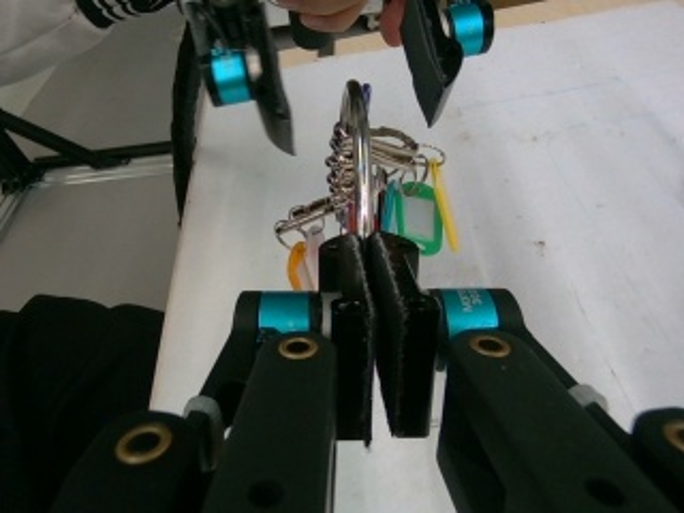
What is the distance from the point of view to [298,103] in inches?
19.11

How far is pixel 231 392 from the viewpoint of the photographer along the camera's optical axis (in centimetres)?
7.6

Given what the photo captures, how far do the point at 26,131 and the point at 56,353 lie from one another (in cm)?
126.1

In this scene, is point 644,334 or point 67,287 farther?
point 67,287

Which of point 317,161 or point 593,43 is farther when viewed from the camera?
point 593,43

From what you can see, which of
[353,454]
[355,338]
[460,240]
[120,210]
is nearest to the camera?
[355,338]

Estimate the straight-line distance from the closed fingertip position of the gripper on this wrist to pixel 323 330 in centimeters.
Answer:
2.6

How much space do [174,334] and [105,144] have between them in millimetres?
1659

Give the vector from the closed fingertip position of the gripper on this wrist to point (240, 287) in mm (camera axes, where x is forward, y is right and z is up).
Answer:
(217, -75, -14)

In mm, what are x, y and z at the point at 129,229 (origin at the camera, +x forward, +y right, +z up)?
(1313, -620, 78)

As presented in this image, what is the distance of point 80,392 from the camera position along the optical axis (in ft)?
1.303

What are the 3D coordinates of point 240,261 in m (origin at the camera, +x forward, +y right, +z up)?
(0.346, -0.077, -0.004)

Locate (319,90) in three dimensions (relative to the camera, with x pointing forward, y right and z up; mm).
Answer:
(498, -25, 178)

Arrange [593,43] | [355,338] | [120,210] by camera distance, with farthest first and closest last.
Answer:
[120,210] → [593,43] → [355,338]

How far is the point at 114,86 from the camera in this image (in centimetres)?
200.9

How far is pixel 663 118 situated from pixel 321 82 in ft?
1.042

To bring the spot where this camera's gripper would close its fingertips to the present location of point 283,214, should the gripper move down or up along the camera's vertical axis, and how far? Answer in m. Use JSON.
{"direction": "up", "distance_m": 0.042}

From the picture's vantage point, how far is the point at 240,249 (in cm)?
35.5

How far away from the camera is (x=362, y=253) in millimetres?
123

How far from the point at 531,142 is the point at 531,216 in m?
0.089

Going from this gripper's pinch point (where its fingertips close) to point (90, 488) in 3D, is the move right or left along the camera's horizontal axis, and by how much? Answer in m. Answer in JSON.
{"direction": "left", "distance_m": 0.029}

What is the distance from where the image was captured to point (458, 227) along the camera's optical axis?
341 mm

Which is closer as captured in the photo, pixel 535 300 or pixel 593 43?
pixel 535 300

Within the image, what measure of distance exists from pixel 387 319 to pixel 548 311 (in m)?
0.229

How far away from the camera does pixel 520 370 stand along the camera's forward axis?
0.067 meters

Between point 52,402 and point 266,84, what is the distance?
1.265 ft

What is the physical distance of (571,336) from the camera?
274 millimetres
